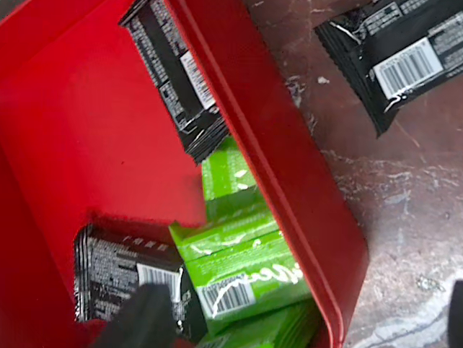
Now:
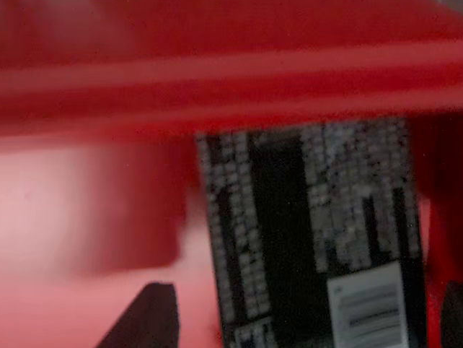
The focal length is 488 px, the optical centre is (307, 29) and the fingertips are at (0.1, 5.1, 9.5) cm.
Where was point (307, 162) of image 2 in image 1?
[153, 11]
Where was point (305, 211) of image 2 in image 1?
[161, 31]
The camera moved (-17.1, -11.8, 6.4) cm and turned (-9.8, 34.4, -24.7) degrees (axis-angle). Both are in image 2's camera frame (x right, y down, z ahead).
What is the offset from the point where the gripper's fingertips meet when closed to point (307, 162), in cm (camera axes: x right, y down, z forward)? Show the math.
Match in image 1: (153, 11)
Lens distortion: small
Without the rotation = (153, 11) rotated by (9.8, -34.4, 24.7) degrees = (-256, -296)
Shift in x = -256 - 307 = -563 px
Pixels from centre = -256 - 307 = -563 px
Depth = (focal length × move right - pixels from centre × move ahead) / shift = (488 × (-17.1) - (-563) × 6.4) / (-563) = (-8344.8 - (-3603.2)) / (-563) = -4741.6 / (-563) = 8.4 cm
Right of the camera ≈ 0.0 cm
Down from the camera ≈ 2.1 cm
Offset = (right, down, depth) - fingertips = (0.0, 2.1, 8.4) - (0.1, 5.1, 9.5) = (-0.1, -3.0, -1.1) cm
Between the fingers? no
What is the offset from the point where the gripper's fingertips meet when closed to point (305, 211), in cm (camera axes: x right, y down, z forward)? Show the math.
Match in image 1: (161, 31)
Lens distortion: small
Without the rotation = (161, 31) rotated by (9.8, -34.4, 24.7) degrees = (-251, -258)
Shift in x = -251 - 305 = -556 px
Pixels from centre = -251 - 307 = -558 px
Depth = (focal length × move right - pixels from centre × move ahead) / shift = (488 × (-17.1) - (-558) × 6.4) / (-556) = (-8344.8 - (-3571.2)) / (-556) = -4773.6 / (-556) = 8.6 cm
Right of the camera ≈ 0.0 cm
Down from the camera ≈ 3.0 cm
Offset = (right, down, depth) - fingertips = (0.0, 3.0, 8.6) - (0.1, 5.1, 9.5) = (-0.1, -2.1, -0.9) cm
Between the fingers? no
